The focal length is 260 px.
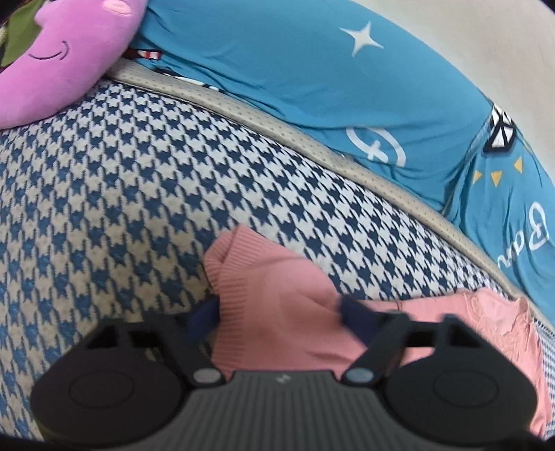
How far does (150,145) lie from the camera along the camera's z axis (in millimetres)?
191

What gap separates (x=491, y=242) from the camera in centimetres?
27.3

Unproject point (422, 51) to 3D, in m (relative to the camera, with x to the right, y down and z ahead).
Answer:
(0.152, -0.203, 0.194)

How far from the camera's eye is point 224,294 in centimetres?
14.0

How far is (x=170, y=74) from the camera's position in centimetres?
24.4

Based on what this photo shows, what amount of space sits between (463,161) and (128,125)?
1.164 ft

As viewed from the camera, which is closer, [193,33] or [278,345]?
[278,345]

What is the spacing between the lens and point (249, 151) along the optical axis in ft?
0.744

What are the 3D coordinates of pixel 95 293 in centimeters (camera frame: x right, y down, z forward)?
(-11.6, 3.4, 12.6)

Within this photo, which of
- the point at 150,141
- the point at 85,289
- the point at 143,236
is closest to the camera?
the point at 85,289

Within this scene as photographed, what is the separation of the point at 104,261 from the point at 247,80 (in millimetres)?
235

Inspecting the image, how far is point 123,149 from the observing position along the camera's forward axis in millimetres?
181

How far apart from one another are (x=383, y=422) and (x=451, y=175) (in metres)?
0.291

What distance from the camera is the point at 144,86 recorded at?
22.1 centimetres

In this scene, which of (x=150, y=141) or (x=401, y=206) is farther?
(x=401, y=206)

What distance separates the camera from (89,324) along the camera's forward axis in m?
0.115

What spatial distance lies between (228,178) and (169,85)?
14.7cm
